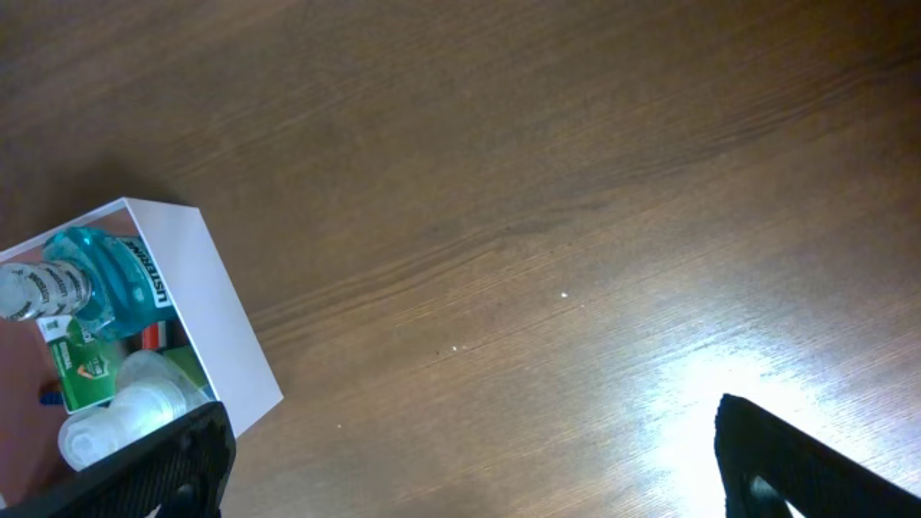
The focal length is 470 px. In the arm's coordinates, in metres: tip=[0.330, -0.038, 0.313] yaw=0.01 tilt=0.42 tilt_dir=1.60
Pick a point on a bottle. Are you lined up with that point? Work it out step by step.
Bottle: at (94, 282)
Spot straight below the gripper: (461, 294)
Error right in the image ≈ -0.226 m
Error up in the image ≈ 0.017 m
Image right, in the arm's axes = (cos(yaw), sin(yaw)) = (cos(0.01), sin(0.01)) = (1.000, 0.010)
Image up, in the arm's axes = (-sin(yaw), cos(yaw)) = (-0.010, 1.000)
Move = error right · image right + error up · image up = -0.226 · (1.000, 0.010) + 0.017 · (-0.010, 1.000) = (-0.226, 0.015) m
Target = tip + move = (0.330, -0.038) + (-0.226, 0.015) = (0.104, -0.023) m
Length of the move = √((-0.226)² + 0.015²) = 0.226 m
Lined up (within 0.02 m)? 0.226 ≥ 0.02, so no
